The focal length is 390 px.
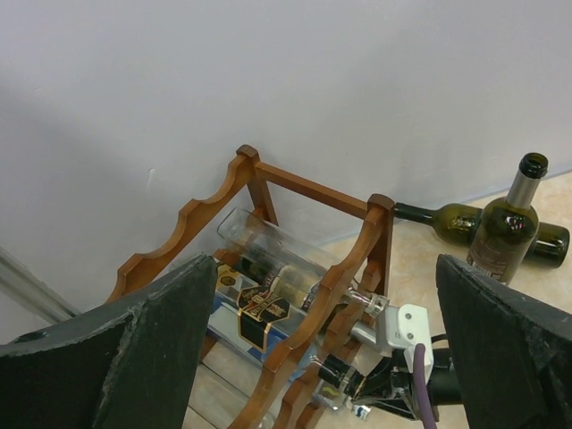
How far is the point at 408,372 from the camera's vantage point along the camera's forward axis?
0.360 meters

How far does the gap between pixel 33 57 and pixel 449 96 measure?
21.16 inches

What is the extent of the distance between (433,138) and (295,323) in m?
0.391

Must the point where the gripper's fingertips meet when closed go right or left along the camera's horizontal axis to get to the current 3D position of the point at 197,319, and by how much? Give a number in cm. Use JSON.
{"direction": "left", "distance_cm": 4.4}

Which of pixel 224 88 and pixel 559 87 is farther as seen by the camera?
pixel 559 87

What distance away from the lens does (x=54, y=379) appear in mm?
65

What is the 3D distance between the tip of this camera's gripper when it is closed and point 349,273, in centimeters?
27.5

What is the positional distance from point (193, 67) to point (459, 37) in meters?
0.357

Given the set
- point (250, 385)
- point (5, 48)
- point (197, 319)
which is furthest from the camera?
point (250, 385)

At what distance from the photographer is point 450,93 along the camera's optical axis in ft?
1.877

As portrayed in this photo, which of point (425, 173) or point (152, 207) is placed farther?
point (425, 173)

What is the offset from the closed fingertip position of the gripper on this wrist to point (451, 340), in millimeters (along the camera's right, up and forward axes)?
(41, -24, -22)

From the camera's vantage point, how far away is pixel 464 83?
56.5 centimetres

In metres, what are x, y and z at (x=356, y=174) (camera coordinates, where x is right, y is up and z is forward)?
(0.121, 0.068, 0.656)

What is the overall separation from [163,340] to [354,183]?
1.940ft

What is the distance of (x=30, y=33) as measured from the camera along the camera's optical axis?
41.3cm

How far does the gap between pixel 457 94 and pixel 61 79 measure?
0.531 meters

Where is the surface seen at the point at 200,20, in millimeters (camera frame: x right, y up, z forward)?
(-93, 214, 433)

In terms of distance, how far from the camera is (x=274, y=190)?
0.650 metres

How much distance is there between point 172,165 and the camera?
22.15 inches

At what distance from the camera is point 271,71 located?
493 mm

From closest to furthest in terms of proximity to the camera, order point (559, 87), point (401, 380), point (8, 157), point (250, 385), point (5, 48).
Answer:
1. point (401, 380)
2. point (5, 48)
3. point (8, 157)
4. point (250, 385)
5. point (559, 87)

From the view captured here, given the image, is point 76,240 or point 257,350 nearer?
point 257,350

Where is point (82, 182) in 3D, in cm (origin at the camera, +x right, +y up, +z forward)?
(-27.4, 4.3, 55.1)

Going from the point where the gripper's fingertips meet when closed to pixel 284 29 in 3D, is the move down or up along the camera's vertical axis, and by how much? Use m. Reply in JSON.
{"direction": "up", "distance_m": 0.238}

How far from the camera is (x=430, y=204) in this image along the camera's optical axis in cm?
75.9

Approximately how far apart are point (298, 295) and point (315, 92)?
0.973 feet
